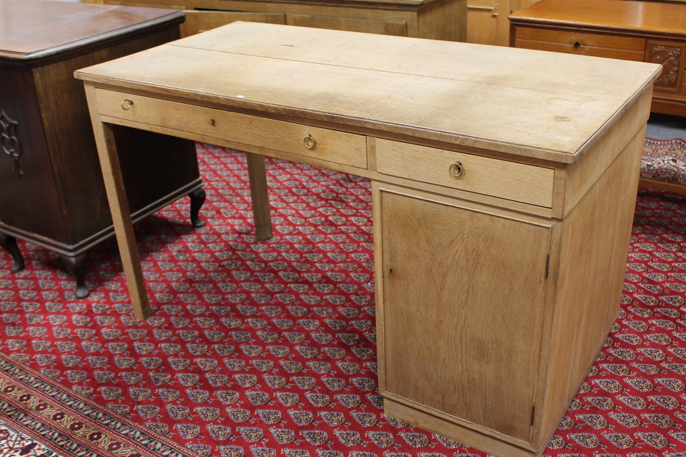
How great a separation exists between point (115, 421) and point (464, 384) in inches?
42.6

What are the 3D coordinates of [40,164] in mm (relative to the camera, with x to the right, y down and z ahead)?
(-1153, -244, 2596)

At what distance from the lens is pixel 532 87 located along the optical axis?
1832 mm

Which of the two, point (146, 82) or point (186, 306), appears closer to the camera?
point (146, 82)

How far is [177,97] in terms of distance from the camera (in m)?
2.07

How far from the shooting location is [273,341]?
244cm

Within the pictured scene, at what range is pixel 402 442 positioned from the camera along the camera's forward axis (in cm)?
198

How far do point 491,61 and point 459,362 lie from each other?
0.92 meters

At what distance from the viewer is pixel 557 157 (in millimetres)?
1427

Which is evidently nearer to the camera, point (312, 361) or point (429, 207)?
point (429, 207)

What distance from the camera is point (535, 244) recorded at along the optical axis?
5.14 ft

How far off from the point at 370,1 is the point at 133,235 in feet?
5.46

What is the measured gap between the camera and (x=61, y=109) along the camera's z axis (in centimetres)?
253

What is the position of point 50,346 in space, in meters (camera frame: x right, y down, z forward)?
(-1.07, 0.43, 2.49)

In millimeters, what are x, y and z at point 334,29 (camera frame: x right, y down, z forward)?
(-44, -1048, 3553)

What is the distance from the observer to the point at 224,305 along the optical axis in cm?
266

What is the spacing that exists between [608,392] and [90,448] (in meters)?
1.59

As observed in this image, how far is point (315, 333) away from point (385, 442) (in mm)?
591

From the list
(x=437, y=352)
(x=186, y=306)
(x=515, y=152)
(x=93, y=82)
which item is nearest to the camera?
(x=515, y=152)

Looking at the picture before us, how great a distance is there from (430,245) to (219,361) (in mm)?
992

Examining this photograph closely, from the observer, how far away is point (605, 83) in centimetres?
182

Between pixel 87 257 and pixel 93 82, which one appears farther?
pixel 87 257

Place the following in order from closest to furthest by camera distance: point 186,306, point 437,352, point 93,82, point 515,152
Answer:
point 515,152 < point 437,352 < point 93,82 < point 186,306
